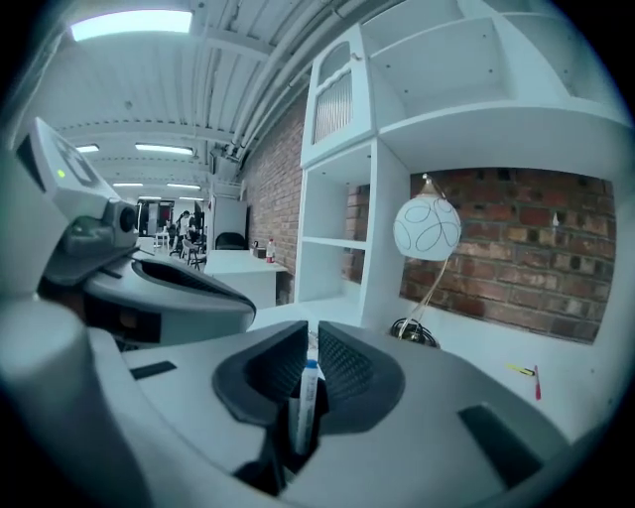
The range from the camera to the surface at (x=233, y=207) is 7.0 feet.
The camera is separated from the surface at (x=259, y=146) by 7.1 feet.
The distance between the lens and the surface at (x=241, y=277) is 3.2 feet.
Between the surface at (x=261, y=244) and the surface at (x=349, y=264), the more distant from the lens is the surface at (x=261, y=244).
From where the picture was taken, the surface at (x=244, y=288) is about 3.3 feet away.
